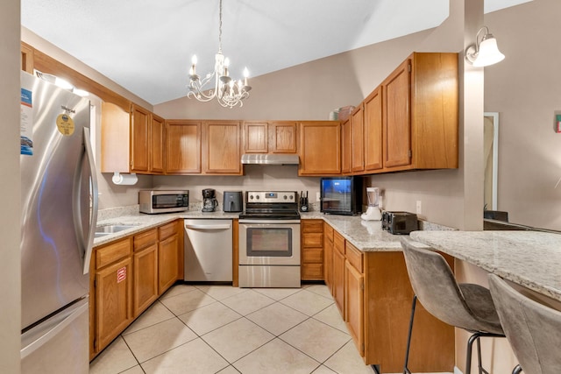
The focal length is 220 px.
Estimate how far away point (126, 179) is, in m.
2.658
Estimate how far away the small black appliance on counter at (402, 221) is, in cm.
180.7
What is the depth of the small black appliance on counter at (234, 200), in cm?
317.0
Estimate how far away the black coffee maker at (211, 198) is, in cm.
323.0
